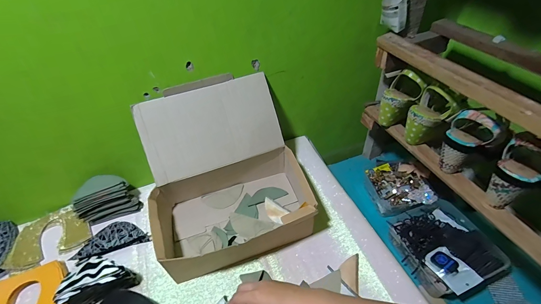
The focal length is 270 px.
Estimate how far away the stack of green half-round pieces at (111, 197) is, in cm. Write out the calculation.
Endpoints: (72, 207), (135, 188)
Actual size ≈ 16.4 cm
Size in the image = √((135 − 72)² + (207 − 188)²) = 66 px
Distance from the camera = focal length × actual size ÷ size in the image = 270 × 16.4 ÷ 66 = 67.1 cm
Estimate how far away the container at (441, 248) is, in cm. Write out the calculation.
Endpoints: (407, 211), (470, 295)
Actual size ≈ 25.9 cm
Size in the image = √((470 − 407)² + (295 − 211)²) = 105 px
Distance from the camera = focal length × actual size ÷ size in the image = 270 × 25.9 ÷ 105 = 66.6 cm
